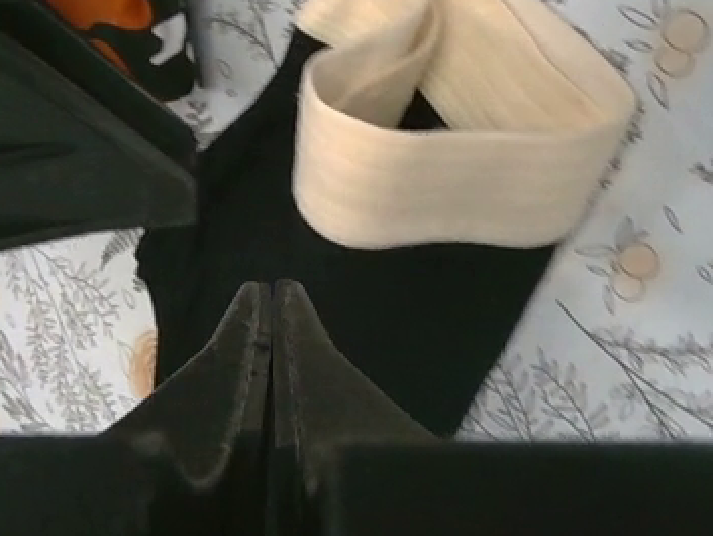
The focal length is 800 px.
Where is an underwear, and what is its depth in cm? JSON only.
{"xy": [382, 179], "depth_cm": 18.0}
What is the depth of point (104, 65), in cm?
21.9
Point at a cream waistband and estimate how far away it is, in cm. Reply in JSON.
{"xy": [413, 15], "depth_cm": 21.4}
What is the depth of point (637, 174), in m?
0.208
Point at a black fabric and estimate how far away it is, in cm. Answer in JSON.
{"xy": [423, 318], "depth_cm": 24.4}
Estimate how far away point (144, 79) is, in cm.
27.4
